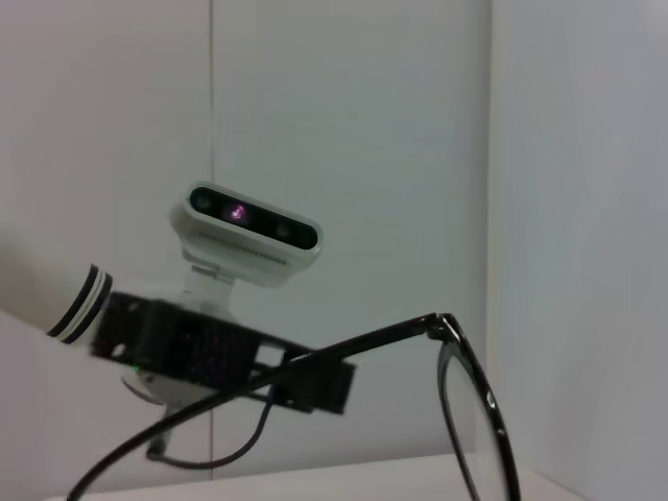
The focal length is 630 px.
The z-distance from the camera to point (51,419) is 67.5 centimetres.
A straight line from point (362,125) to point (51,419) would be 47.4 centimetres long.
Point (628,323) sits 58.4 centimetres from the camera.
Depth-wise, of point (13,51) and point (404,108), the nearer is point (13,51).
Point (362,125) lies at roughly 75.8 centimetres from the camera.
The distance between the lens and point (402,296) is 79.0 centimetres.
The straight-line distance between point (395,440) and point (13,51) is 61.6 centimetres.
